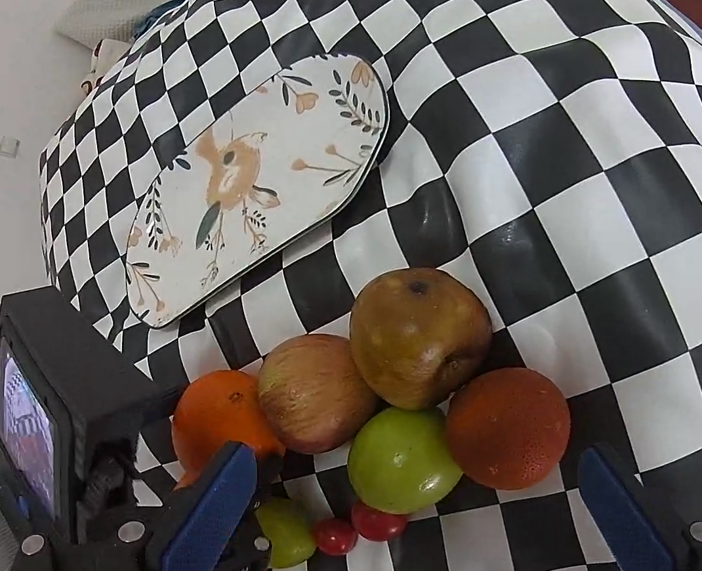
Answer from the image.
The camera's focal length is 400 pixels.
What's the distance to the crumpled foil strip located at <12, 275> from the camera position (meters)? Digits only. crumpled foil strip not visible
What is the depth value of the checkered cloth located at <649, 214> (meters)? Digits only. 0.141
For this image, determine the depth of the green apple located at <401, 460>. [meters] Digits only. 0.179
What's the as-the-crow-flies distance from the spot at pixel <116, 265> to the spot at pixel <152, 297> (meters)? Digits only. 0.090
